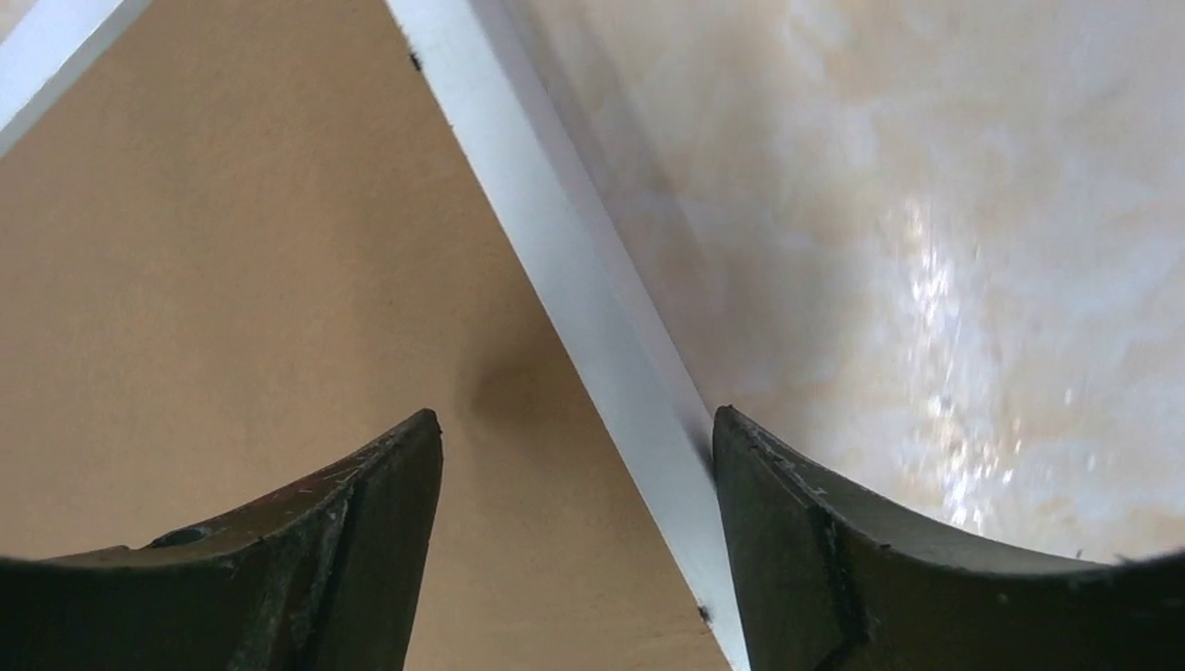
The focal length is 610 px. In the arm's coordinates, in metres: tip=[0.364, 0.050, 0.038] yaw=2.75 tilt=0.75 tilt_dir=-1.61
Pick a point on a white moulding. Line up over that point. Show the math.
White moulding: pixel (467, 42)
Going straight down, the gripper lands at: (589, 411)
Offset right in the image ~ -0.031 m
Offset up in the image ~ 0.092 m
Image right, in the arm's axes = (cos(yaw), sin(yaw)) = (cos(2.75), sin(2.75)) = (-0.924, 0.382)
Image up, in the arm's axes = (-sin(yaw), cos(yaw)) = (-0.382, -0.924)
Move = offset right * image right + offset up * image up = -0.031 * (-0.924, 0.382) + 0.092 * (-0.382, -0.924) = (-0.006, -0.097) m
New position = tip + move = (0.364, 0.050) + (-0.006, -0.097) = (0.358, -0.047) m
Length of the move = sqrt((-0.006)**2 + (-0.097)**2) = 0.097 m
Already lined up (within 0.02 m)? 0.097 >= 0.02, so no
